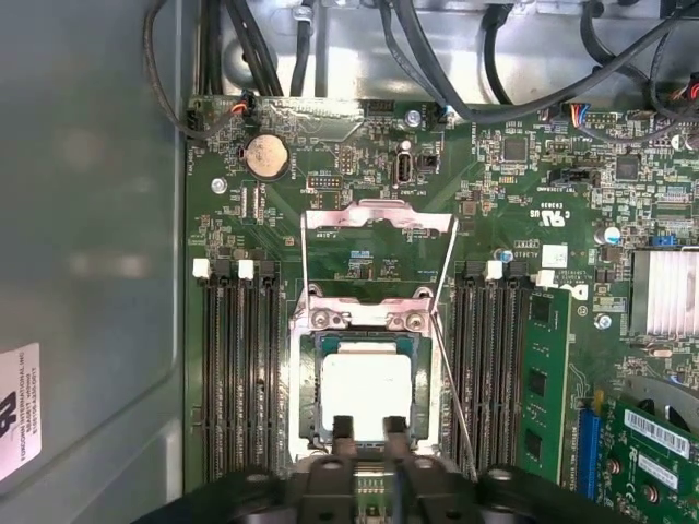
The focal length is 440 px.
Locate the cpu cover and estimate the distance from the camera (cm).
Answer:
(379, 218), 21.0 cm

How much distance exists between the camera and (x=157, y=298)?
18.9 centimetres

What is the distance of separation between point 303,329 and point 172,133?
110 millimetres

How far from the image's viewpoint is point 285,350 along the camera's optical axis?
215 mm

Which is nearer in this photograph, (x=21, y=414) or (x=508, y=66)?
(x=21, y=414)

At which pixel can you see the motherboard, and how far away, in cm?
(513, 209), 21.7 cm

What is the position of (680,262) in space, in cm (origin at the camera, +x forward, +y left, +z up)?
(21.0, -16.4, 0.2)

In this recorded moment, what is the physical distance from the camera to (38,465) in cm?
11.3

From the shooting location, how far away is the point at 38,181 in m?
0.110

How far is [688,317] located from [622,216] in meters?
0.057

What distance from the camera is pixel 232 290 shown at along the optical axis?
0.210m

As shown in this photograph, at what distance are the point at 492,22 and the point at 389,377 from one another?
187 mm

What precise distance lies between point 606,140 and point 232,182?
187 millimetres

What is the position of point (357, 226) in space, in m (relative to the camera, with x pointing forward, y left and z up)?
(0.215, -0.005, 0.020)

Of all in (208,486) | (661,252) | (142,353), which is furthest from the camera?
(661,252)

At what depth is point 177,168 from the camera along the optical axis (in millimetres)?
205

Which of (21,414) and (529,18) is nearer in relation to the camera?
(21,414)

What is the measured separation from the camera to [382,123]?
214mm

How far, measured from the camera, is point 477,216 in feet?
0.710
